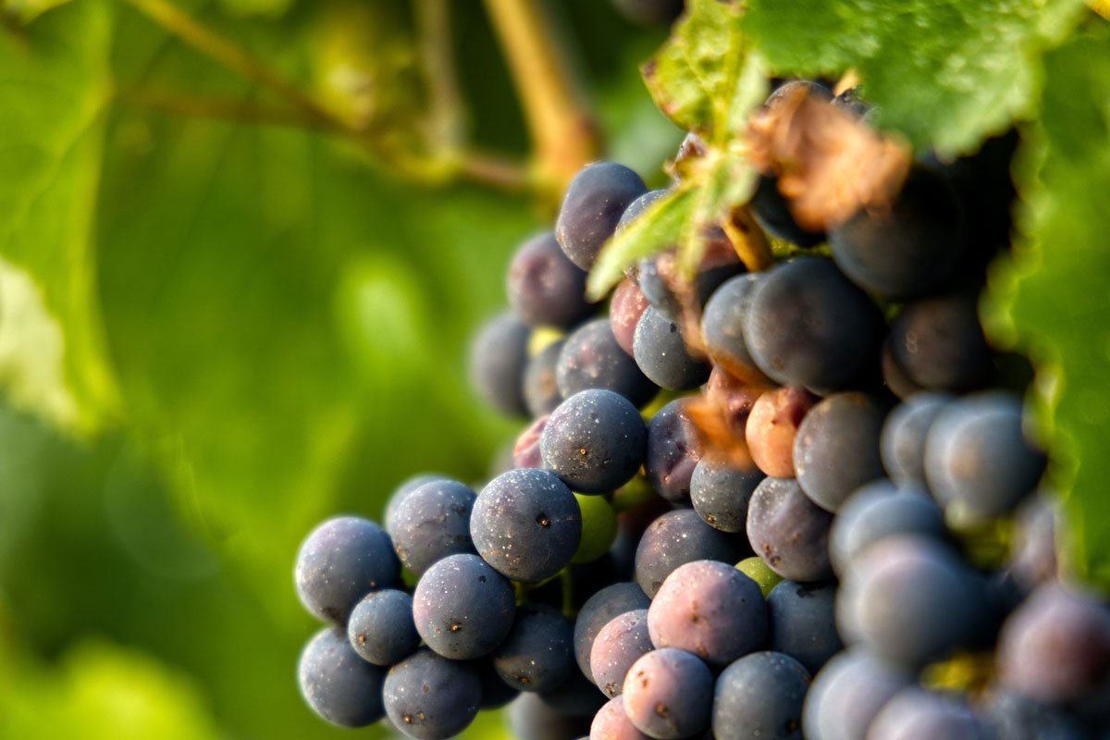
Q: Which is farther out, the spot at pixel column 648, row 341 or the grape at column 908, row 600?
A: the spot at pixel column 648, row 341
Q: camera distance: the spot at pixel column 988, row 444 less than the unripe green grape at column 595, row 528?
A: yes
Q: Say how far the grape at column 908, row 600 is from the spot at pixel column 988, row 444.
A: about 1.8 cm
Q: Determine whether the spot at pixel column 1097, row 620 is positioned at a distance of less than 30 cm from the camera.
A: yes
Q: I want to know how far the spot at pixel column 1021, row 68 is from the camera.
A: about 18.4 cm
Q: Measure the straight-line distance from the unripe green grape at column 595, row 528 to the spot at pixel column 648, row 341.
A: about 2.8 cm
